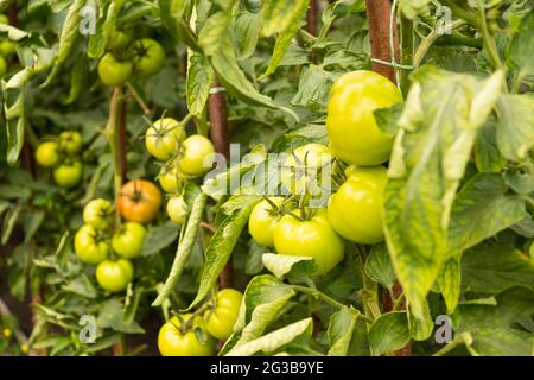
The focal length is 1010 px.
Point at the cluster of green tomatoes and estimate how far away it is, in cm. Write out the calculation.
Location: (349, 177)
Edges: (297, 255), (382, 77)
Apparent span = sqrt((382 - 297)^2 + (255 - 77)^2) = 197 px
Real span ≈ 16.0 cm
Distance = focal length * real span / apparent span = 1010 * 16.0 / 197 = 82.0 cm
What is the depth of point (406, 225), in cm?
67.4
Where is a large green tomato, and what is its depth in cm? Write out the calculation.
Location: (360, 118)
Edges: (357, 164), (363, 70)
Apparent span = sqrt((363 - 357)^2 + (164 - 70)^2) = 94 px
Real span ≈ 7.3 cm
Distance = focal length * real span / apparent span = 1010 * 7.3 / 94 = 78.4 cm
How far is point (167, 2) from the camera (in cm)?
74.5
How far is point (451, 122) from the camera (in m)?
0.67
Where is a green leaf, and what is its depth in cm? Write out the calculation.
Location: (432, 171)
Edges: (415, 316), (453, 74)
Apparent span = sqrt((453 - 415)^2 + (316 - 74)^2) = 245 px
Real span ≈ 16.4 cm
Distance = focal length * real span / apparent span = 1010 * 16.4 / 245 = 67.6 cm
